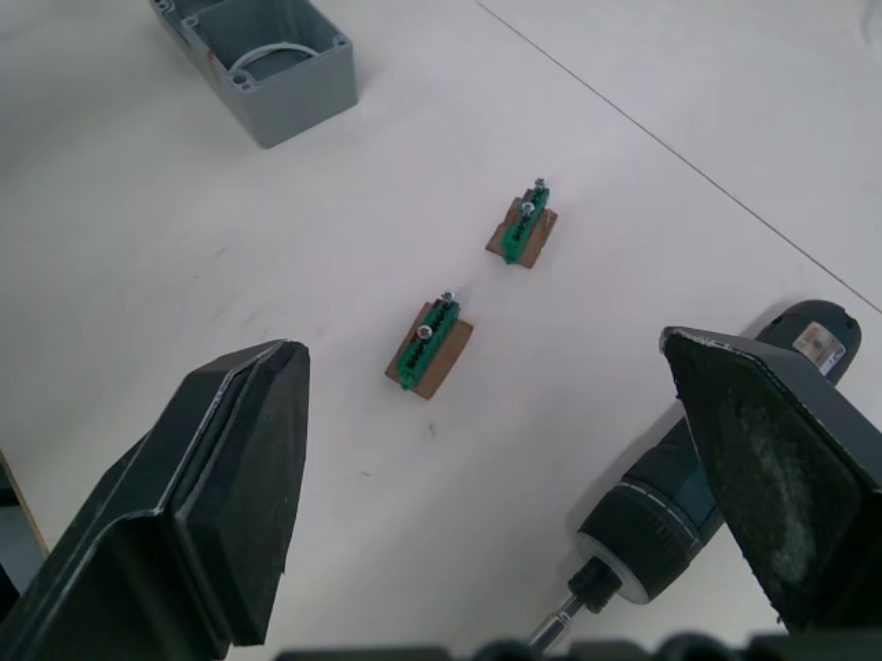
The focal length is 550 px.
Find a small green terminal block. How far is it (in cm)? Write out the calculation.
Position in the image: (436, 324)
Edges: (401, 383), (453, 297)
Span in the image = √((453 − 401)² + (383 − 297)²) = 100 px
Real span ≈ 4.6 cm
Distance = focal length × real span ÷ span in the image = 550 × 4.6 ÷ 100 = 25.3 cm
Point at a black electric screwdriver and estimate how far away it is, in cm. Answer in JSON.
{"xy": [653, 522], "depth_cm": 18.8}
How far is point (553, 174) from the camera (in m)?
0.309
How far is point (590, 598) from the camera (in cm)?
19.5
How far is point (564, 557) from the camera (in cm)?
21.9
